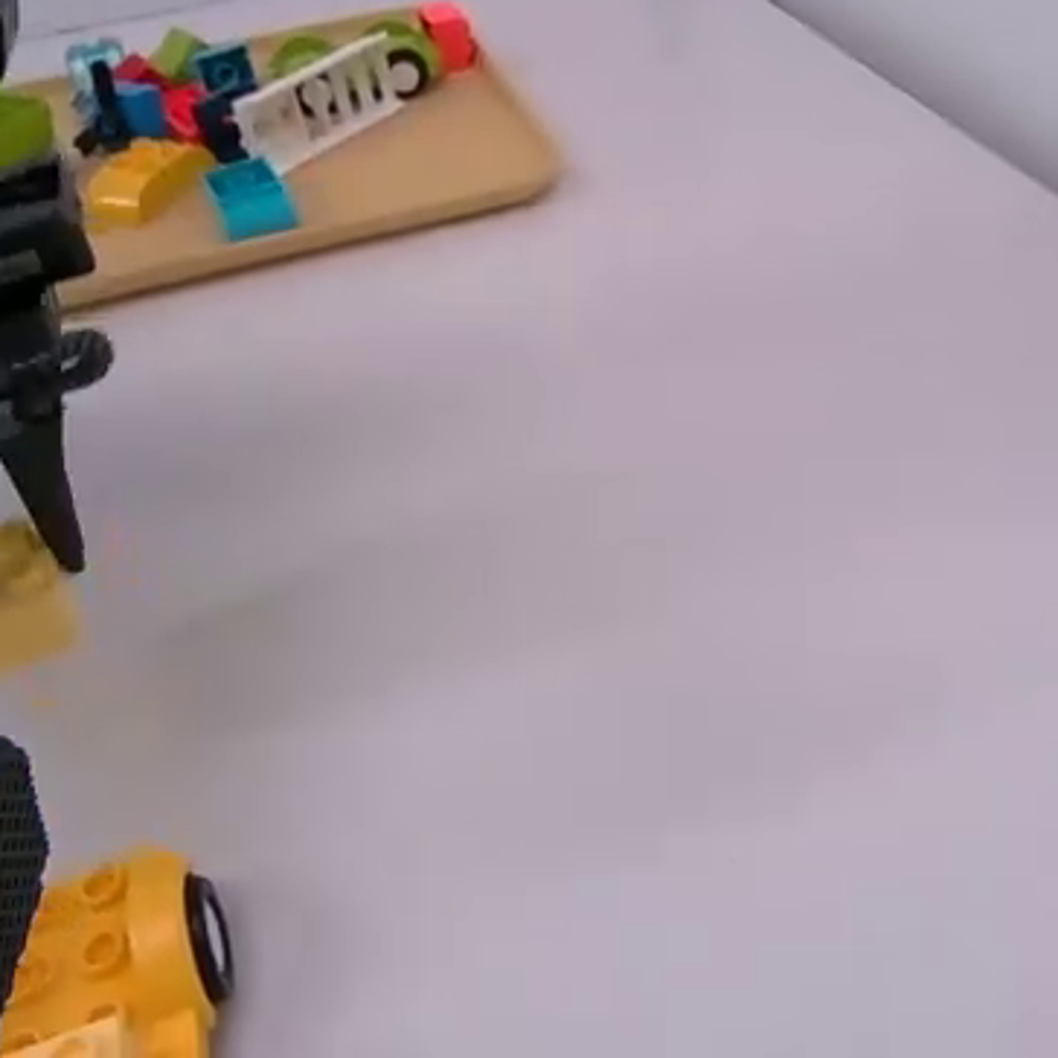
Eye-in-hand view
The estimated width of the white fence is 4.1 cm.
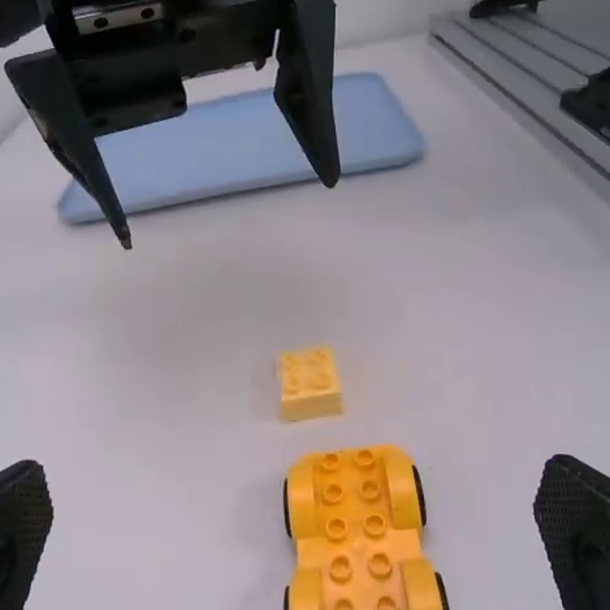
The estimated width of the block is 3.4 cm.
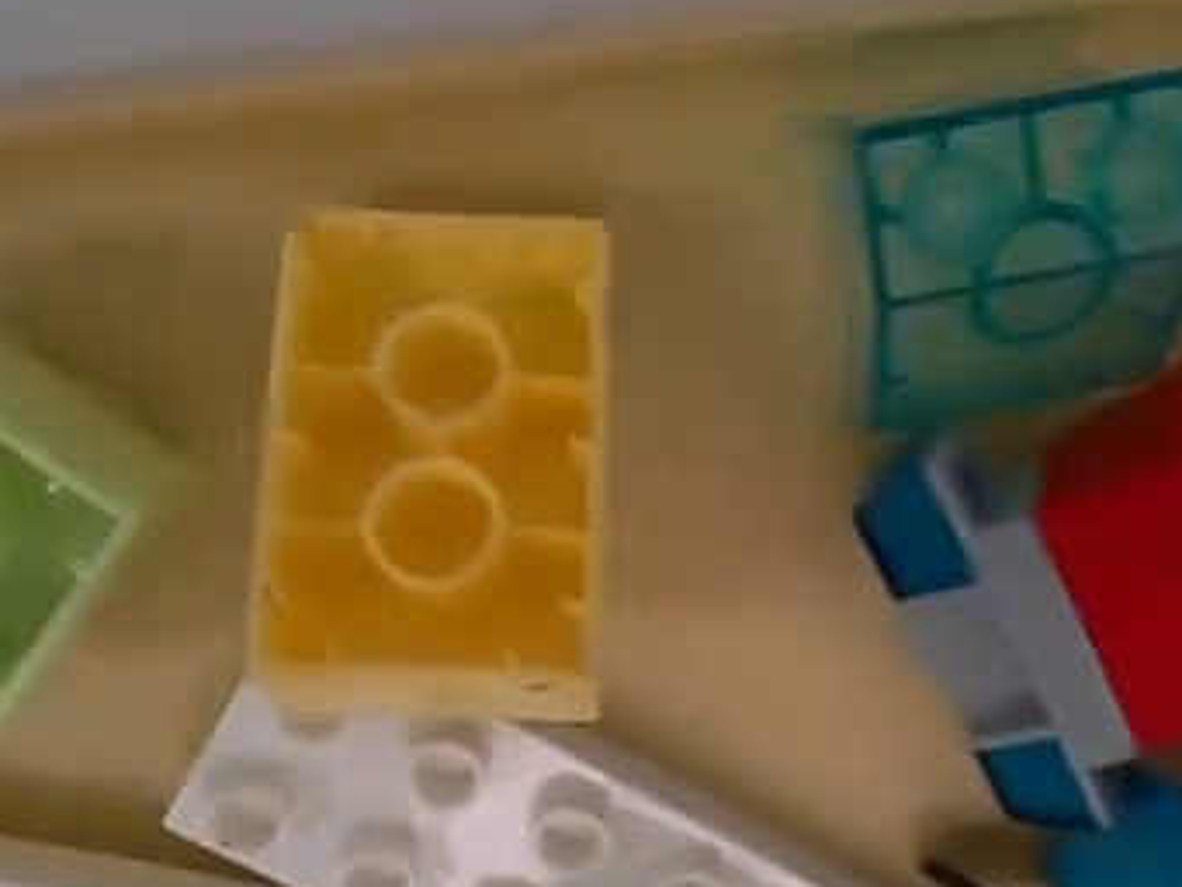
The estimated width of the loose yellow brick is 3.1 cm.
